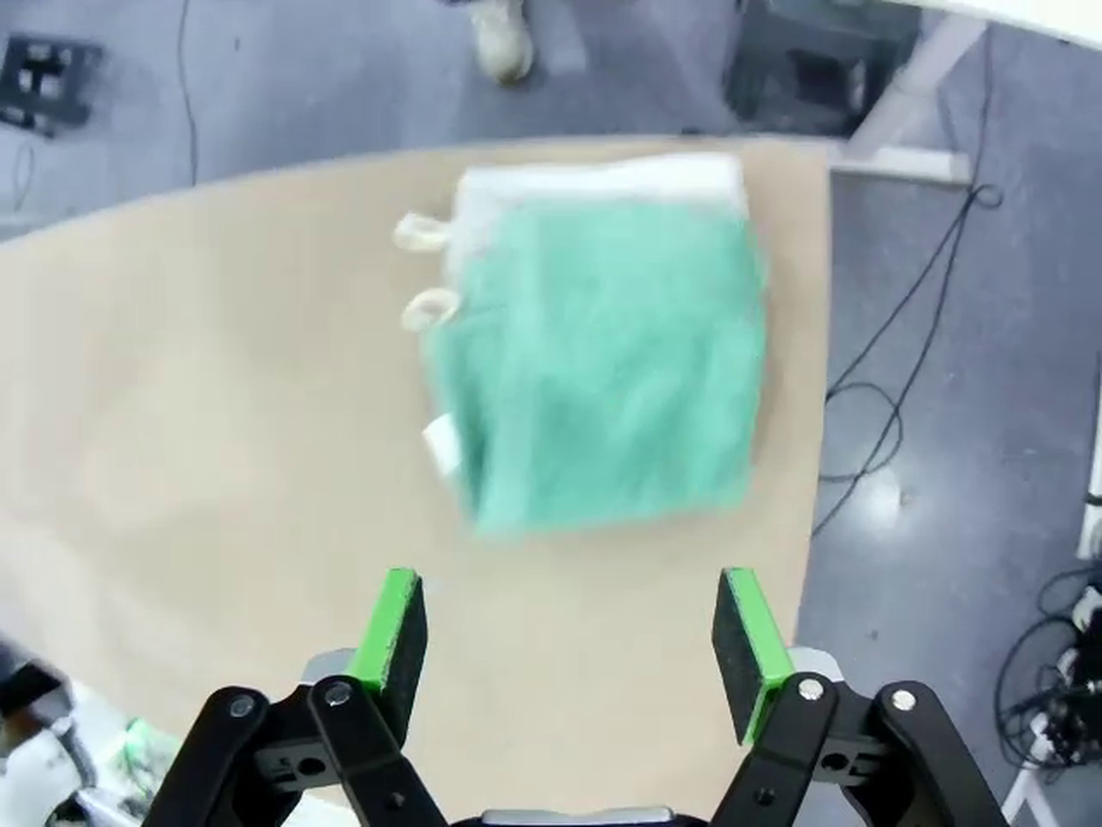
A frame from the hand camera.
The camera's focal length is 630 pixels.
1. 0.1 m of clearance, enough for the green towel? Yes or no?
No
2. Find the depth of the green towel. Use metres. Number only.
0.322
